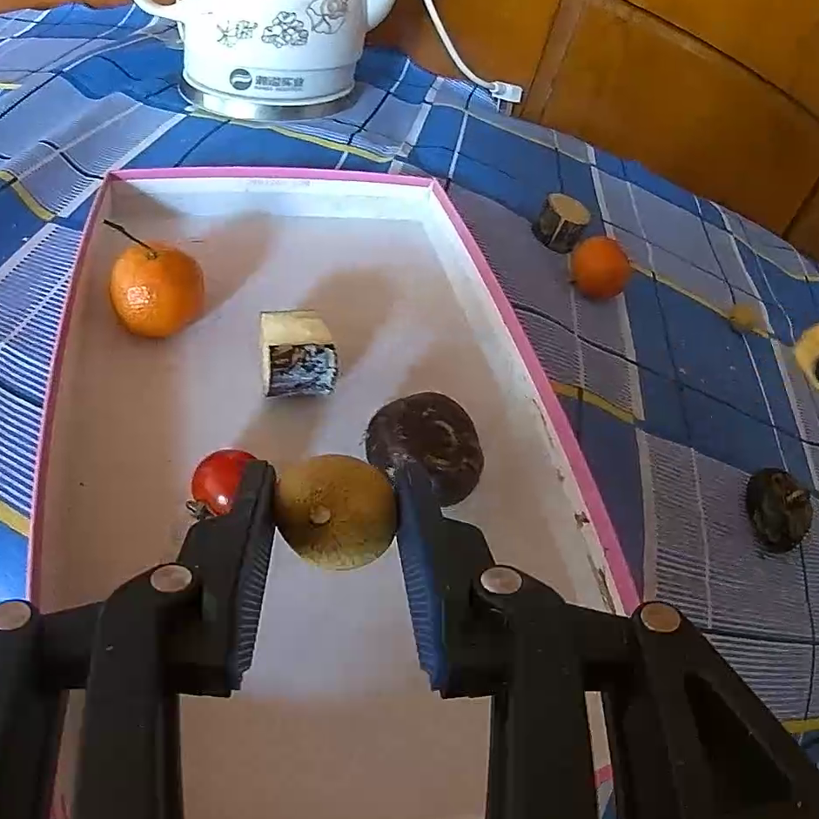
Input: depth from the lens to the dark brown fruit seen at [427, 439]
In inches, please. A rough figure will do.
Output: Around 7in.
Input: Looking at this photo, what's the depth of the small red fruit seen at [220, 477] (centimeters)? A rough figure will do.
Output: Around 16cm.
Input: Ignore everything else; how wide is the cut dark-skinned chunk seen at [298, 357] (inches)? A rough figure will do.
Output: Around 1in.
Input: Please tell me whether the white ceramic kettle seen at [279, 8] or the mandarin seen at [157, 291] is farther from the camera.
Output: The white ceramic kettle.
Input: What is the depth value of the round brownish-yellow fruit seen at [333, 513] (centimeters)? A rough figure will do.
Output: Around 10cm.
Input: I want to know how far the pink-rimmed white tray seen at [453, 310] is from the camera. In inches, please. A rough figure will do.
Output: Around 10in.
